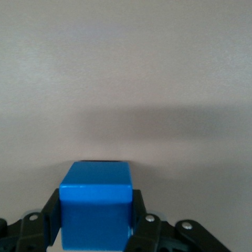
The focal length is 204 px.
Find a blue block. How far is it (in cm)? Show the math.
Location: (95, 202)
Edge pixels: (60, 206), (131, 206)
Span in pixels = 131 - 60 = 71 px
Physical span ≈ 4.8 cm
Depth = focal length · physical span / span in pixels = 204 · 4.8 / 71 = 13.8 cm
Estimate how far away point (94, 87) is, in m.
0.174
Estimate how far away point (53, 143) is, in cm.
18.3
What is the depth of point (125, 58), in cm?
16.9
